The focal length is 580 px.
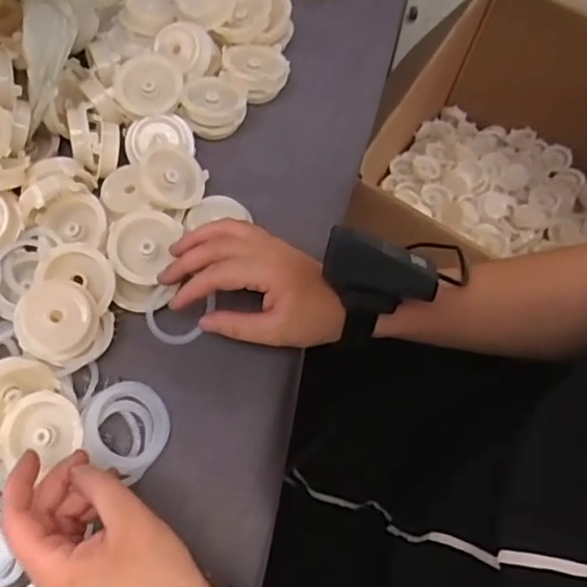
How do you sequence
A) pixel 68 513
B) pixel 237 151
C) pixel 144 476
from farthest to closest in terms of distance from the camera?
pixel 237 151 > pixel 144 476 > pixel 68 513

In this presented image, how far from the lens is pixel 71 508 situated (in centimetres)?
33.1

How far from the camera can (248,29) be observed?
0.484 meters

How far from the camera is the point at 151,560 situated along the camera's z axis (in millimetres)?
296

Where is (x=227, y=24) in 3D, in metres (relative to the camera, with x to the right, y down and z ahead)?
(-0.057, -0.231, 0.484)

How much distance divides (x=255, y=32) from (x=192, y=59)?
0.194 feet

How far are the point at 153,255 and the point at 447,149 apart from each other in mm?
873

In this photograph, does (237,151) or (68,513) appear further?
(237,151)

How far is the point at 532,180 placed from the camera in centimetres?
117.4

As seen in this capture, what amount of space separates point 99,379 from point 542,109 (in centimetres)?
105.8

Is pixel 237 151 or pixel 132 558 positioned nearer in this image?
pixel 132 558

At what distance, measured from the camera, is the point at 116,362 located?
400 mm

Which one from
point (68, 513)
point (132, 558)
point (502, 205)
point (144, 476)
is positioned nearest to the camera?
point (132, 558)

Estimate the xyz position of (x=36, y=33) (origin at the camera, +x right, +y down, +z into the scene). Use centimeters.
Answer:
(-18.7, -19.0, 39.7)

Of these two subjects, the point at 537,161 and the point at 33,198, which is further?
the point at 537,161

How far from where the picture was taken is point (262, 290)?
1.219 feet

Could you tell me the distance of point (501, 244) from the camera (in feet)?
3.485

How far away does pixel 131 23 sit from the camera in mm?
480

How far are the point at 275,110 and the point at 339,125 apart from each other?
0.204 ft

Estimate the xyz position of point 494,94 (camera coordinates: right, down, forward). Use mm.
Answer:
(380, -382, 1144)

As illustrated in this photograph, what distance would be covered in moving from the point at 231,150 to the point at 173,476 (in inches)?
10.08

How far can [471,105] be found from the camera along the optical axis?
3.884 feet

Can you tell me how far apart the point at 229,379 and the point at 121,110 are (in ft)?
0.744
